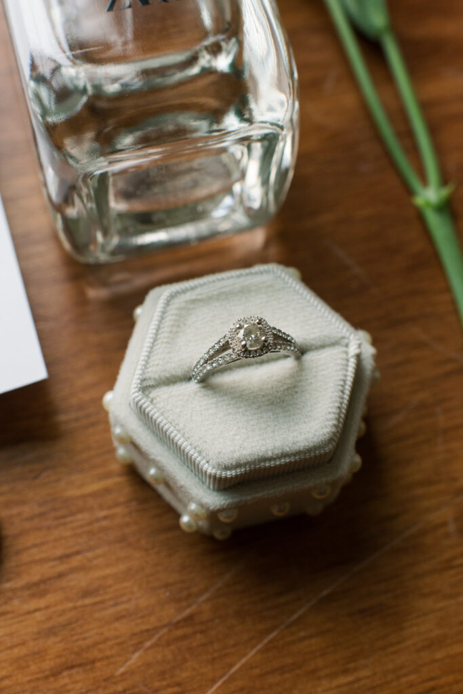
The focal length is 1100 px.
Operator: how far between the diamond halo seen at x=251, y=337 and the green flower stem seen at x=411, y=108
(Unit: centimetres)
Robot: 10 centimetres
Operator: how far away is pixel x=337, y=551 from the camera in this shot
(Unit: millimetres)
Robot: 227 millimetres
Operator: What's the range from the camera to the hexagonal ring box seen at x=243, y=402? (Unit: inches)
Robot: 8 inches
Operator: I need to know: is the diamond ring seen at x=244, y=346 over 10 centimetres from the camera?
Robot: Yes
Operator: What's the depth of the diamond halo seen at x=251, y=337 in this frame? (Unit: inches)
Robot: 8 inches
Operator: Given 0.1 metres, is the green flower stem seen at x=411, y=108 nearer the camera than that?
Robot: No
